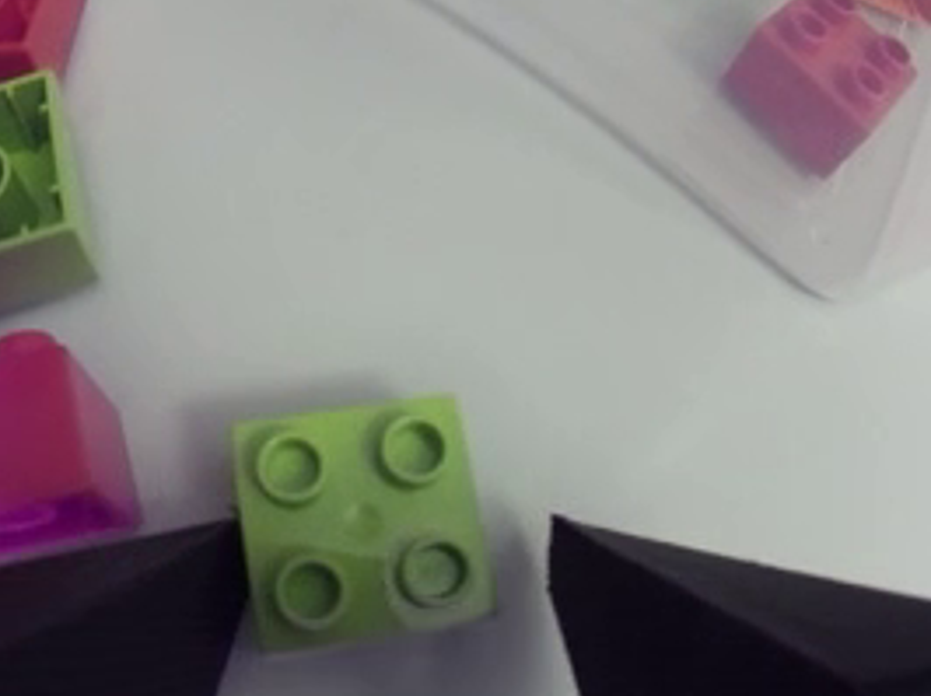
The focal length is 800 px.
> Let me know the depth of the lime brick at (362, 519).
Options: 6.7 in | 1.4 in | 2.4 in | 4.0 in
4.0 in
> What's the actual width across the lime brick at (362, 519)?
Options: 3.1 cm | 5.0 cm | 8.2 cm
3.1 cm
